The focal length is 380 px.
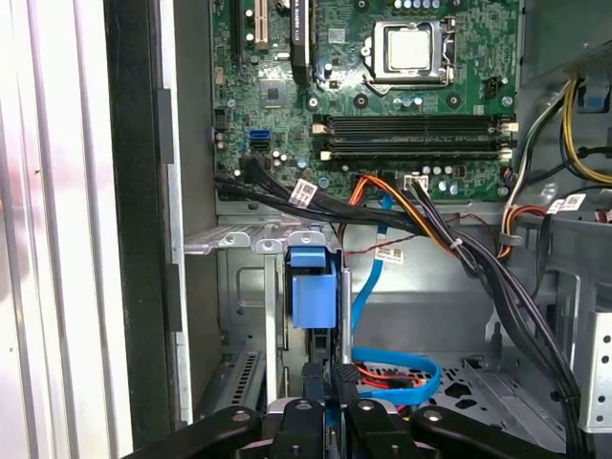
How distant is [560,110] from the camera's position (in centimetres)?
30.9

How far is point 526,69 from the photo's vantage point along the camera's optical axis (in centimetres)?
30.7

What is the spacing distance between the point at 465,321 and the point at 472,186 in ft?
0.41

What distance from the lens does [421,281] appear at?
13.59 inches

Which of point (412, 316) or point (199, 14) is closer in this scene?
point (199, 14)

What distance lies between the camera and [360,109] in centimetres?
31.0

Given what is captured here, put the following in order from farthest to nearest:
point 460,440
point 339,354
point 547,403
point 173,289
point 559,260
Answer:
point 547,403, point 559,260, point 339,354, point 173,289, point 460,440

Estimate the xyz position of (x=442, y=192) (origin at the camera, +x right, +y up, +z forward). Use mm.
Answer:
(115, 35, 315)

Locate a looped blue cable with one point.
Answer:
(396, 378)

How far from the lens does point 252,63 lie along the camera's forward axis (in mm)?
307

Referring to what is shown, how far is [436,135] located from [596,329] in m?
0.18

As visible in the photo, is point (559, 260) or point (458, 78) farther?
point (458, 78)

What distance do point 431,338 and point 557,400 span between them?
139 millimetres

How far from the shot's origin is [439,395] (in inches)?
11.68

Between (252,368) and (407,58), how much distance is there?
281mm

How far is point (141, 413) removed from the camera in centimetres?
17.4

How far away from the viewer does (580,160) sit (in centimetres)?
32.1

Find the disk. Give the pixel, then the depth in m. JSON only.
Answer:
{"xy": [313, 296], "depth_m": 0.184}

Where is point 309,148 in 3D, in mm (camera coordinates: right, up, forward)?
(4, 71, 314)
